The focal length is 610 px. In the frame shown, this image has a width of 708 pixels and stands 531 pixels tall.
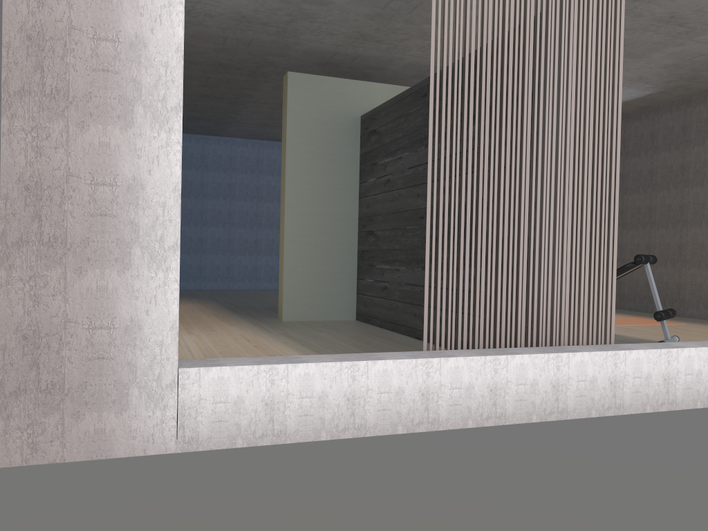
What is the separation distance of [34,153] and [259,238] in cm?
937

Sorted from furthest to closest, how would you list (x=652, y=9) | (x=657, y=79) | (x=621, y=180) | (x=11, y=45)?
(x=621, y=180) > (x=657, y=79) > (x=652, y=9) > (x=11, y=45)

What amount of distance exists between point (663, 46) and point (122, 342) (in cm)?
584

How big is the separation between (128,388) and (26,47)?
120 cm

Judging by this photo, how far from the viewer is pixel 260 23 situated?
5.57m

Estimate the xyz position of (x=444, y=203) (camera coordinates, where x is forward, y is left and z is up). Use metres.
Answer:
(4.69, -0.69, 0.47)

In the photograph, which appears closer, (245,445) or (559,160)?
(245,445)

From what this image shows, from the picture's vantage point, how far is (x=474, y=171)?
288cm

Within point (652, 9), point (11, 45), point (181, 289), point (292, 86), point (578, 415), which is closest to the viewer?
point (11, 45)

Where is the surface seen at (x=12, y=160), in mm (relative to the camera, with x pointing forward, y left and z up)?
(2033, 1134, 347)

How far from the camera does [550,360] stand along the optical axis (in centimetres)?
280

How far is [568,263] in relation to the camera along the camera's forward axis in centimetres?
308

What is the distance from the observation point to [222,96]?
8.22m

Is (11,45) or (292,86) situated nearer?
(11,45)

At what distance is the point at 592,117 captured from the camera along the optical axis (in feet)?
10.2

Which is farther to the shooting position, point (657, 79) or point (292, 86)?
point (657, 79)

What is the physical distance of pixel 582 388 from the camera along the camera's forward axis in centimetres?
287

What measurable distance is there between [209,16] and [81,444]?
4346 mm

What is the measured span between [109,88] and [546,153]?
2.00 meters

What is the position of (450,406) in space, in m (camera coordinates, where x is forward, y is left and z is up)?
(2.63, -0.41, -0.61)

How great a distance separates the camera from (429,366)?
2591 millimetres

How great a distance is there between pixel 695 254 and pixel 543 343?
5.59 m

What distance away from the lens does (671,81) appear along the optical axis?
278 inches
